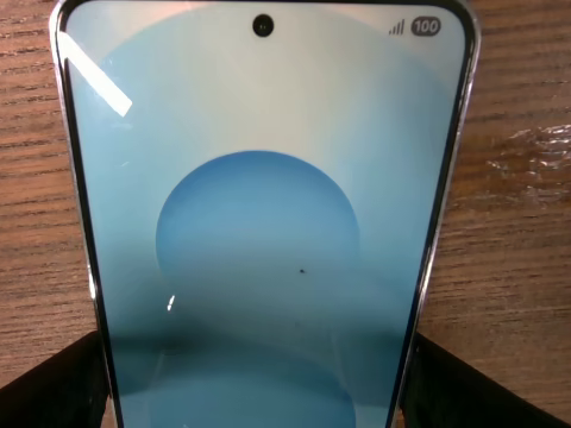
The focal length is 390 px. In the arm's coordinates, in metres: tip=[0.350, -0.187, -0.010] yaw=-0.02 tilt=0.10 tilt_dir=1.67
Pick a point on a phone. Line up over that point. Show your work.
Phone: at (263, 113)
Where the gripper would land: (253, 351)
Gap right in the picture ≈ 0.002 m
Gap up in the picture ≈ 0.058 m
Picture right, in the arm's axes = (cos(yaw), sin(yaw)) = (cos(-0.02), sin(-0.02)) = (1.000, -0.020)
Picture up, in the arm's axes = (-sin(yaw), cos(yaw)) = (0.020, 1.000)
Move = gap right · picture right + gap up · picture up = 0.002 · (1.000, -0.020) + 0.058 · (0.020, 1.000) = (0.003, 0.058) m
New position = tip + move = (0.350, -0.187) + (0.003, 0.058) = (0.353, -0.129) m
Length of the move = √(0.003² + 0.058²) = 0.058 m
Already lined up (within 0.02 m)? 0.058 ≥ 0.02, so no
